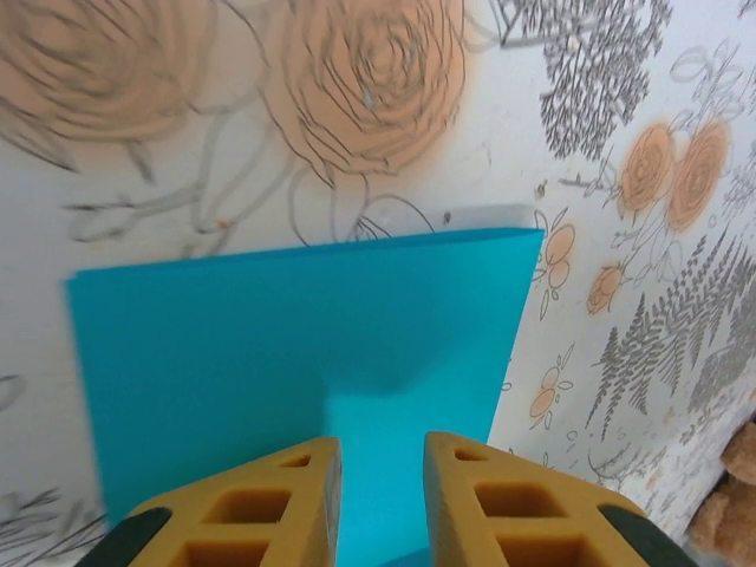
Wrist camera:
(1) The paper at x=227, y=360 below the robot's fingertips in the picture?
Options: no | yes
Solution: no
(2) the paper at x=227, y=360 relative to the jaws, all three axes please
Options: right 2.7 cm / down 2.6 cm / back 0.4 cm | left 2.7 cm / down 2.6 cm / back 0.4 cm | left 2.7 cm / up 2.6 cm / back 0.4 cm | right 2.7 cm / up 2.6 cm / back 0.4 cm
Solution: left 2.7 cm / up 2.6 cm / back 0.4 cm
